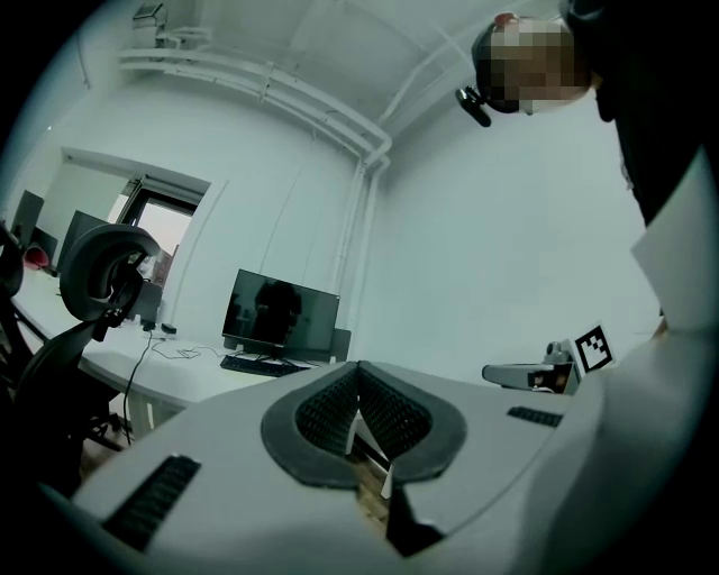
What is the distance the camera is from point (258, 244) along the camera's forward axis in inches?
41.31

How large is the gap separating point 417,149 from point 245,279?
2139mm

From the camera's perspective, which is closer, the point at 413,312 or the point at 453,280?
the point at 453,280

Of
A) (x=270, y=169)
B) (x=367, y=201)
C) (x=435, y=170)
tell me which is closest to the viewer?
(x=270, y=169)

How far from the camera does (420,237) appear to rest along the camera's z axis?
1.267 metres

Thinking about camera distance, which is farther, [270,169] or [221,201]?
[270,169]

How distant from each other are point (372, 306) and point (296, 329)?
29.76 inches

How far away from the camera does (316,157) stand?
4.509ft

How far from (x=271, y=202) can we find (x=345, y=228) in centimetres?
62.0

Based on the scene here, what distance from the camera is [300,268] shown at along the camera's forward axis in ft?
3.948

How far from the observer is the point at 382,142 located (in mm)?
1394

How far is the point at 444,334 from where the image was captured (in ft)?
2.974

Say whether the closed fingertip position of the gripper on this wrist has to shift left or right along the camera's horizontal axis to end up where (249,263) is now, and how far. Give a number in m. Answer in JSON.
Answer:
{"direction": "left", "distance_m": 0.732}

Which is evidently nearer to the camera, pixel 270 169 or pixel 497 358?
pixel 497 358

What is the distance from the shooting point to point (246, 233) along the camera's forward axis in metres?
1.006

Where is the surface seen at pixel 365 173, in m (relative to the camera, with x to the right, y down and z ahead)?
(0.069, -1.223, 1.668)

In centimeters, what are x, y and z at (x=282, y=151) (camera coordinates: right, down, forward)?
(-67.6, -117.8, 118.7)

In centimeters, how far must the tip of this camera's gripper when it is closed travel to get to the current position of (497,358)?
88.6

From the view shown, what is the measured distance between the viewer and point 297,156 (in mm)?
1262

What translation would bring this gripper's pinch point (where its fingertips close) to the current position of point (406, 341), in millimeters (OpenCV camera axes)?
(313, 343, 996)

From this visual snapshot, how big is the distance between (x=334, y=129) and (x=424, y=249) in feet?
4.915

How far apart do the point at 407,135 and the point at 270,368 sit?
2860 mm

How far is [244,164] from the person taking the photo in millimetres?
1002

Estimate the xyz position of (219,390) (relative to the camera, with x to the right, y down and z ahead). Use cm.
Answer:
(-43.6, 33.1, 38.7)

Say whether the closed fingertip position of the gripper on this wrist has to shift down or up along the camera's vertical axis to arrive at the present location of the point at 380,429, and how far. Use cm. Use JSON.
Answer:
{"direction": "down", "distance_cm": 3.1}

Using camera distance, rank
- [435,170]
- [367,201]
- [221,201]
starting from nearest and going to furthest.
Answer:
[221,201] → [435,170] → [367,201]

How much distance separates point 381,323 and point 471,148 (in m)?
1.653
